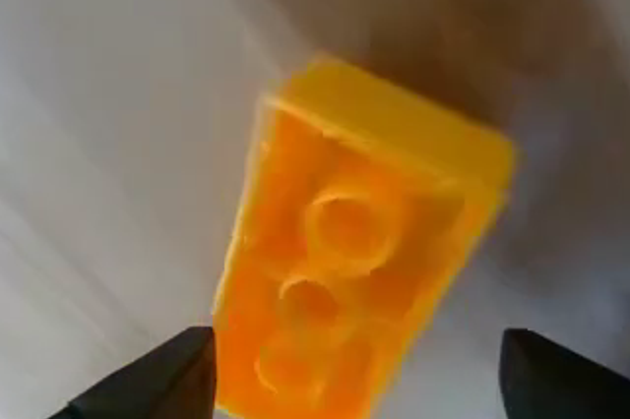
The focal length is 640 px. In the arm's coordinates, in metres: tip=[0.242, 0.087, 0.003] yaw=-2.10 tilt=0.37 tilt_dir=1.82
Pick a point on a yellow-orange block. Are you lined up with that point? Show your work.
Yellow-orange block: pixel (347, 264)
Where the gripper would land: (370, 361)
Gap right in the picture ≈ -0.003 m
Gap up in the picture ≈ 0.026 m
Picture right, in the arm's axes = (cos(yaw), sin(yaw)) = (cos(-2.10), sin(-2.10)) = (-0.505, -0.863)
Picture up, in the arm's axes = (-sin(yaw), cos(yaw)) = (0.863, -0.505)
Move = gap right × picture right + gap up × picture up = -0.003 × (-0.505, -0.863) + 0.026 × (0.863, -0.505) = (0.024, -0.011) m
Target = tip + move = (0.242, 0.087) + (0.024, -0.011) = (0.266, 0.076) m
Distance to move = √(0.024² + (-0.011)²) = 0.026 m
Lined up (within 0.02 m)? 0.026 ≥ 0.02, so no
